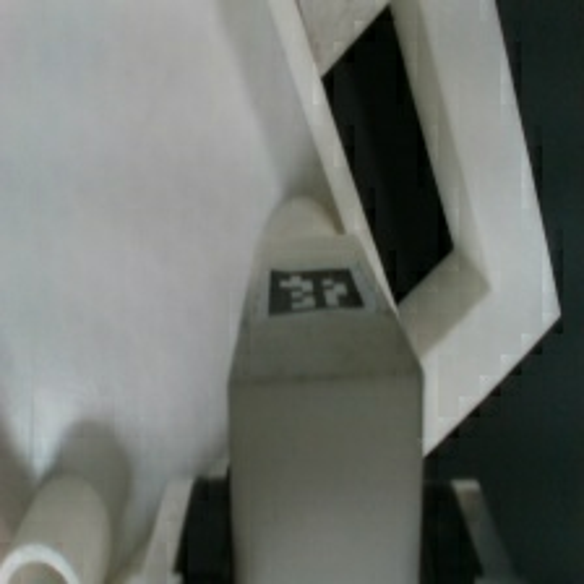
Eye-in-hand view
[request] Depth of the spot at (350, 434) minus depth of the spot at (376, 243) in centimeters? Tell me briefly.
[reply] Close to -9.9 cm.
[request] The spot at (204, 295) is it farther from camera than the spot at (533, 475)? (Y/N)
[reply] N.
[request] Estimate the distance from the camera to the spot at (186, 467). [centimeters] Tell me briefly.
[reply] 17.2 cm or so.
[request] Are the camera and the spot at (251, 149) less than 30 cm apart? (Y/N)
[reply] Y.
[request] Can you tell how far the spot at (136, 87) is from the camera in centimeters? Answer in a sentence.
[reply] Its depth is about 14.5 cm.
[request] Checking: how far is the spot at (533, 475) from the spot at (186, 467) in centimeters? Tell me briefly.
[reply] Around 15.5 cm.
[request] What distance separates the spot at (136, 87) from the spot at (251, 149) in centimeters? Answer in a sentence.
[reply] I get 4.1 cm.
